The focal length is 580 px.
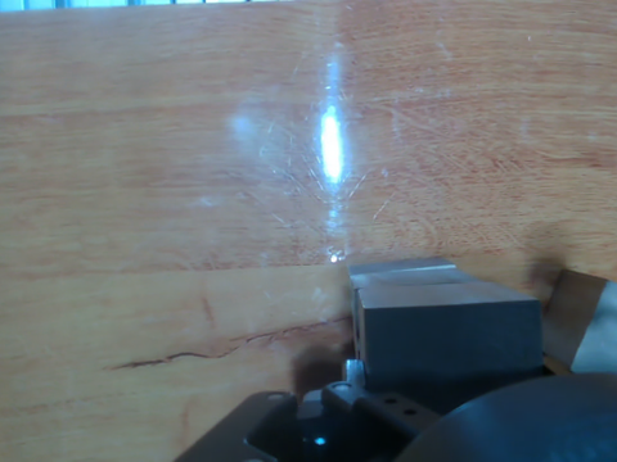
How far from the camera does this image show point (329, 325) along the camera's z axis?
0.37 m

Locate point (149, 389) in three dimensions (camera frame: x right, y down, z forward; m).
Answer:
(-0.100, 0.100, 0.376)

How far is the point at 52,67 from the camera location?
37.2 centimetres

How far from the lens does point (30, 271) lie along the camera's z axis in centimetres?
37.7

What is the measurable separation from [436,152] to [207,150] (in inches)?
5.67

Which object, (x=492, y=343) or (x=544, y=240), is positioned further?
(x=544, y=240)

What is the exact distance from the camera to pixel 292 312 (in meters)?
0.37

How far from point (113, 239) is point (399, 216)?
0.590 feet

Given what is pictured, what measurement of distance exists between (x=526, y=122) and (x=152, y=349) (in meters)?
0.28

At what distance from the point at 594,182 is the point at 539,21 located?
0.11 metres

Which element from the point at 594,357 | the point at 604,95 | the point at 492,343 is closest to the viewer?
the point at 492,343

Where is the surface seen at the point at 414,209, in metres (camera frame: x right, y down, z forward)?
(0.067, -0.013, 0.365)

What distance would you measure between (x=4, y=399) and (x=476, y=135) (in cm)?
34.1

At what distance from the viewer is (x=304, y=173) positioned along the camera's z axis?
367mm

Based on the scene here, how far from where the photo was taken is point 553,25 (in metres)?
0.36

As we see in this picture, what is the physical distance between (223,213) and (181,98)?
76mm

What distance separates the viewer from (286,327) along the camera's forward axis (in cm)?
37.2

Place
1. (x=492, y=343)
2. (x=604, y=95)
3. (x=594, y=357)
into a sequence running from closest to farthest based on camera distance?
(x=492, y=343), (x=594, y=357), (x=604, y=95)

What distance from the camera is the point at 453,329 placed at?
0.562 ft

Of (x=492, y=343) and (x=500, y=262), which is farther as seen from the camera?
(x=500, y=262)

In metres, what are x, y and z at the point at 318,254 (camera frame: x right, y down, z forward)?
(0.006, 0.015, 0.369)

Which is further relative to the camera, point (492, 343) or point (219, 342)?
point (219, 342)

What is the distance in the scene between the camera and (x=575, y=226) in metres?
0.36
